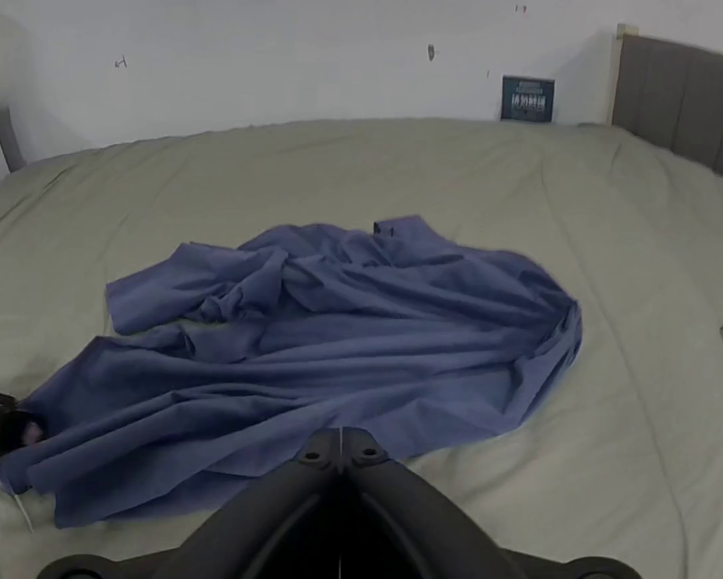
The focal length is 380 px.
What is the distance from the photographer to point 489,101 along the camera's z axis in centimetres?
101.9

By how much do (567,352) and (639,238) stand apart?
0.933 feet

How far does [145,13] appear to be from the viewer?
0.825 metres

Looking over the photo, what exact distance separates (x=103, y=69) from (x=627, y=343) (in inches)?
58.47

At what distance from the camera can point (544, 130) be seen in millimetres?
836

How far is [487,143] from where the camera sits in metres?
0.724

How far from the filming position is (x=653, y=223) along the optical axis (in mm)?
451

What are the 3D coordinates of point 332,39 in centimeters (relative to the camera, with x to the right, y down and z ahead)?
(-7.4, -70.5, 91.7)

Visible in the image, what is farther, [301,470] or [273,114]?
[273,114]

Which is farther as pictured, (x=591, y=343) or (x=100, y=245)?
(x=100, y=245)

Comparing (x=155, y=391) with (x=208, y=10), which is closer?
(x=155, y=391)

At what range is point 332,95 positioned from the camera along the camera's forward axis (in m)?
1.017

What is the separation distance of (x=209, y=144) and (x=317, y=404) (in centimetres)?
80.4

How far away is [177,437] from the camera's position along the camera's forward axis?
222mm

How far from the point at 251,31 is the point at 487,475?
3.807 feet

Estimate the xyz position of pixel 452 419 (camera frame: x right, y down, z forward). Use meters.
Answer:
(0.062, 0.089, 0.244)

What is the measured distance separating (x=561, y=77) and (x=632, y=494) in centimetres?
117.9

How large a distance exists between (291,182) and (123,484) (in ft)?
1.626

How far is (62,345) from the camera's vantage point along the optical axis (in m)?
0.309

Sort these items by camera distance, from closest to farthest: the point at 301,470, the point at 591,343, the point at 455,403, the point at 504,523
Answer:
the point at 301,470
the point at 504,523
the point at 455,403
the point at 591,343

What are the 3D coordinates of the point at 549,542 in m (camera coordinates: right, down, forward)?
(0.117, 0.156, 0.183)

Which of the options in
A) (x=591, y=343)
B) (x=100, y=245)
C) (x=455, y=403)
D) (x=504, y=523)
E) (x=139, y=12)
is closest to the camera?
(x=504, y=523)

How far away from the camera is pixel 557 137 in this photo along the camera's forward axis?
77.6 centimetres
